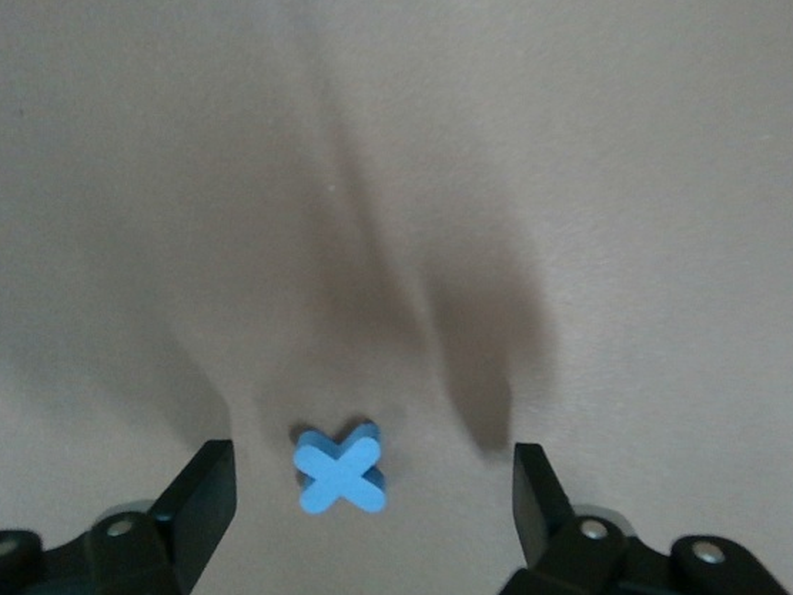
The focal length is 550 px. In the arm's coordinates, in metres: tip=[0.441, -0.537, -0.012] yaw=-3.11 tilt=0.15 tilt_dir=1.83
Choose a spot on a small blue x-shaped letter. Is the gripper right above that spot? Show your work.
Small blue x-shaped letter: pixel (338, 471)
Where the gripper would land: (373, 480)
Offset right in the picture: about -0.010 m
Offset up in the picture: about 0.010 m
Picture right, in the arm's axes = (cos(yaw), sin(yaw)) = (cos(-3.11), sin(-3.11)) = (-1.000, -0.032)
Picture up, in the arm's axes = (-sin(yaw), cos(yaw)) = (0.032, -1.000)
Move = offset right * picture right + offset up * picture up = -0.010 * (-1.000, -0.032) + 0.010 * (0.032, -1.000) = (0.010, -0.010) m
New position = tip + move = (0.441, -0.537) + (0.010, -0.010) = (0.451, -0.547) m
Length of the move = sqrt(0.010^2 + (-0.010)^2) = 0.014 m
Lined up (within 0.02 m)? 0.014 < 0.02, so yes
